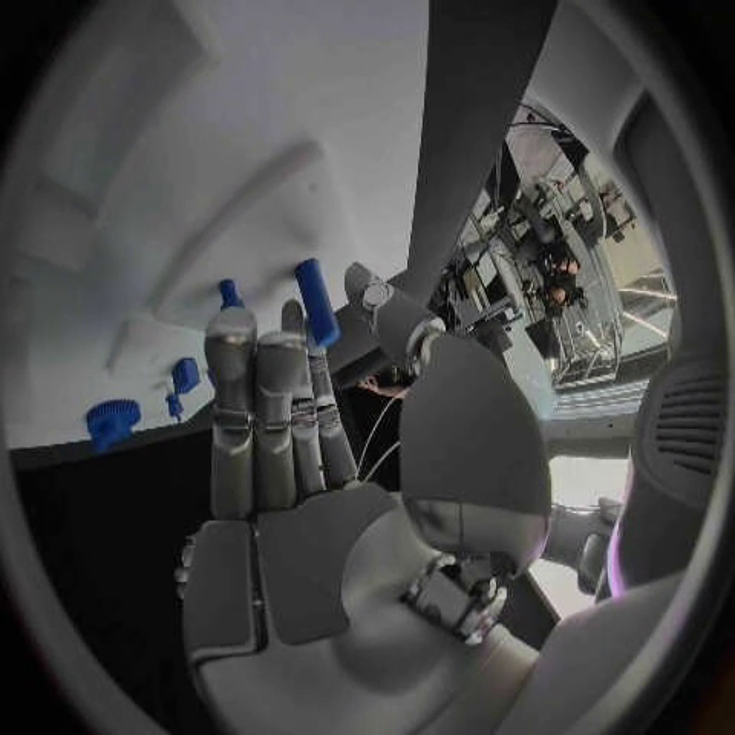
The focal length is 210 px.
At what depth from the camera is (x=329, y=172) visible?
3.03 inches

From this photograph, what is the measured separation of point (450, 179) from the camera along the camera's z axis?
4.56 inches

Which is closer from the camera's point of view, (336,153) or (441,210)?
(336,153)

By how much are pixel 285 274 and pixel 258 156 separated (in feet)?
0.232

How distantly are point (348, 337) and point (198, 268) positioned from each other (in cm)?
29.8

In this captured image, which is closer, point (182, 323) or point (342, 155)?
point (342, 155)

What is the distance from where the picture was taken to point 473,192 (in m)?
0.134

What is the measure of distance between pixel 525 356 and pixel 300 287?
3459 mm

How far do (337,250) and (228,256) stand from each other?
7.2 cm

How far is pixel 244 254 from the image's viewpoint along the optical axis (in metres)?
0.089

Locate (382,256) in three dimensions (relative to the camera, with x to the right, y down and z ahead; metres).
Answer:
(0.018, -0.078, 0.172)

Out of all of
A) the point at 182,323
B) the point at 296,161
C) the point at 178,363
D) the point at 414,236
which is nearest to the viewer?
the point at 296,161

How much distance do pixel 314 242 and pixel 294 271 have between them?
0.076 ft

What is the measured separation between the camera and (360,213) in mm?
112

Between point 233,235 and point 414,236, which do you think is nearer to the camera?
point 233,235

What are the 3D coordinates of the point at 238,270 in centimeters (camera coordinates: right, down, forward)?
(-6.7, -4.2, 9.5)

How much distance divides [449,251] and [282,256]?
0.675ft

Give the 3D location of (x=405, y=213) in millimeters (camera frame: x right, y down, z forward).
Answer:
(31, -88, 130)

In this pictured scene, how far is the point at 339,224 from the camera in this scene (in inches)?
4.36

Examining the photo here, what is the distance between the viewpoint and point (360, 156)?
0.253ft

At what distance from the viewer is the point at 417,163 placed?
0.299 feet

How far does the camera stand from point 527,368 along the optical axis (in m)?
2.510

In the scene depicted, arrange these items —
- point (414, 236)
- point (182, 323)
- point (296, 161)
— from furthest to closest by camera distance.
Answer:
point (414, 236), point (182, 323), point (296, 161)
